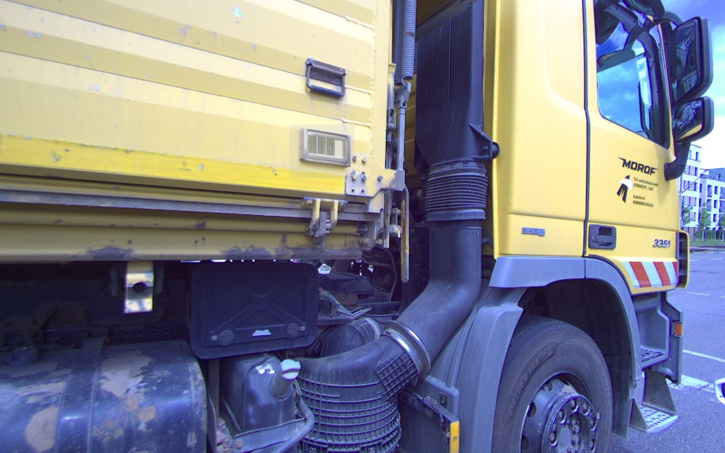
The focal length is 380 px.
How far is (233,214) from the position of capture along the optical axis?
3.48ft

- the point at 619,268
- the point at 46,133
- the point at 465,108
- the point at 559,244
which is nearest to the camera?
the point at 46,133

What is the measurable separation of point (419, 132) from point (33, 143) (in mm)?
1445

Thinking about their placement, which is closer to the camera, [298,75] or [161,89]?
[298,75]

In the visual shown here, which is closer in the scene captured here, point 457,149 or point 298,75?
point 298,75

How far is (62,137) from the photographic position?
104cm

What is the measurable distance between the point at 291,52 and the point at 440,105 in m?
0.88

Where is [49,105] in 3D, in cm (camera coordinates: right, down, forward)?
(-83, -31, 102)

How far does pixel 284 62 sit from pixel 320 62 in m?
0.12

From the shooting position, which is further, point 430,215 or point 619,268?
point 619,268

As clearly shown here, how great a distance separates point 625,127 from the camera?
7.06ft

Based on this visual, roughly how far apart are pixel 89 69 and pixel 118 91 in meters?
0.09

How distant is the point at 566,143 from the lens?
1.64m

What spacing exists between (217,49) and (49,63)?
46 cm

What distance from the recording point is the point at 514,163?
148cm

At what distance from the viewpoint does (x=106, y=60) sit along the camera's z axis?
1125 millimetres

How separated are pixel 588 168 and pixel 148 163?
6.28 ft

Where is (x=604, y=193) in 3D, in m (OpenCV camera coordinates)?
(1.25, -0.16, 1.98)

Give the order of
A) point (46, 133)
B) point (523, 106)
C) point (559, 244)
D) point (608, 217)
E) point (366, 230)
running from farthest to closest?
point (366, 230)
point (608, 217)
point (559, 244)
point (523, 106)
point (46, 133)

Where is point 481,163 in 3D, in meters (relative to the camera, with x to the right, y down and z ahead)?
(0.49, -0.25, 1.60)

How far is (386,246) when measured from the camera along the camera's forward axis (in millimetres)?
2552

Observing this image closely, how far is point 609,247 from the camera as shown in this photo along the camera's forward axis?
6.60ft

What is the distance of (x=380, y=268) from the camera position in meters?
2.68
